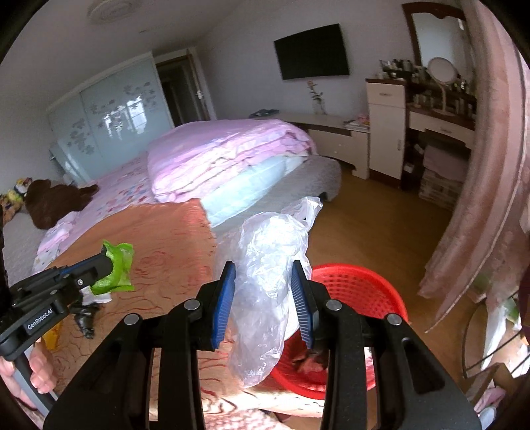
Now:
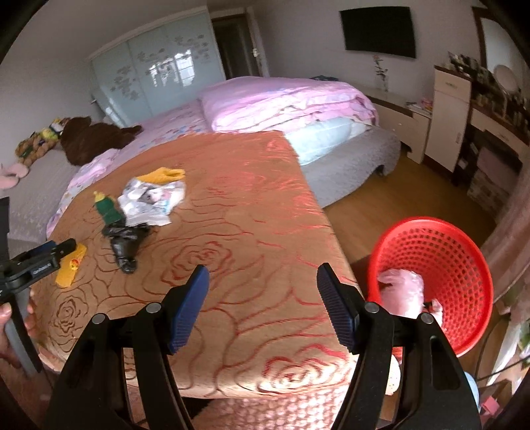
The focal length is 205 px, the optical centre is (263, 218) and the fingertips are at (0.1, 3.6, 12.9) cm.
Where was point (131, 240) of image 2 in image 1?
[87, 316]
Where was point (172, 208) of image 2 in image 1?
[111, 288]
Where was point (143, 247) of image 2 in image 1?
[96, 319]
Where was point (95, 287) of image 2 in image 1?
[71, 349]
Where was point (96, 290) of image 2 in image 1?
[72, 351]
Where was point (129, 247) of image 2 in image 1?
[87, 321]
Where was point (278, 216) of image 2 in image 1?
[179, 293]
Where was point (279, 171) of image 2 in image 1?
[187, 249]
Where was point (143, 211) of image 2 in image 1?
[93, 292]
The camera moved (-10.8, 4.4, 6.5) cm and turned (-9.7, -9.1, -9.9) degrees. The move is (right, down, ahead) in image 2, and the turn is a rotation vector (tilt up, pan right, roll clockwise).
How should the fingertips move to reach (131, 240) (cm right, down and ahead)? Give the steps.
In image 1: (87, 316)
Lens distortion: too large to triangulate
Depth by eye ≈ 20.5 cm
Right of the camera ≈ -15.6 cm
Down from the camera ≈ 2.7 cm
Offset = (right, down, depth) − fingertips = (-15.6, 2.7, 20.5) − (0.1, 3.6, 12.9) = (-15.7, -0.9, 7.6) cm
Would closing now pinch that exact spot? no
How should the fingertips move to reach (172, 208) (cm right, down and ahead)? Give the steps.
In image 1: (111, 288)
Lens distortion: too large to triangulate
Depth by eye ≈ 26.0 cm
Right of the camera ≈ -12.5 cm
Down from the camera ≈ -1.4 cm
Offset = (right, down, depth) − fingertips = (-12.5, -1.4, 26.0) − (0.1, 3.6, 12.9) = (-12.6, -5.0, 13.1) cm
Would closing now pinch that exact spot? no
